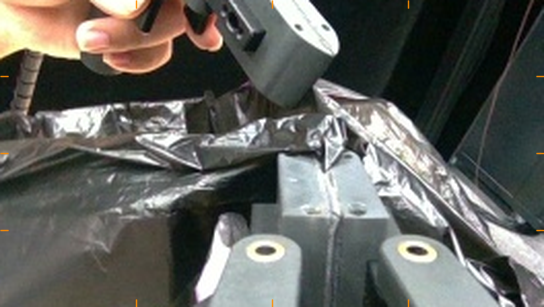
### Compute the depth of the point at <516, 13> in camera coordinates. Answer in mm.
1524 mm

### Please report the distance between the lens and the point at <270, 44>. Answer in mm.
124 mm

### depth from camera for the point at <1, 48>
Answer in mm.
239 mm

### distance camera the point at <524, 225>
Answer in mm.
1758 mm

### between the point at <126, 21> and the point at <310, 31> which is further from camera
the point at <126, 21>

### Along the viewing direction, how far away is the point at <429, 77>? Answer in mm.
1781 mm

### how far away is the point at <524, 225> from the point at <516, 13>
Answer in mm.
819 mm

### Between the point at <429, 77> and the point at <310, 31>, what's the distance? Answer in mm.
1790 mm

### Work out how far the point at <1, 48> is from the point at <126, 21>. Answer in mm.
95 mm

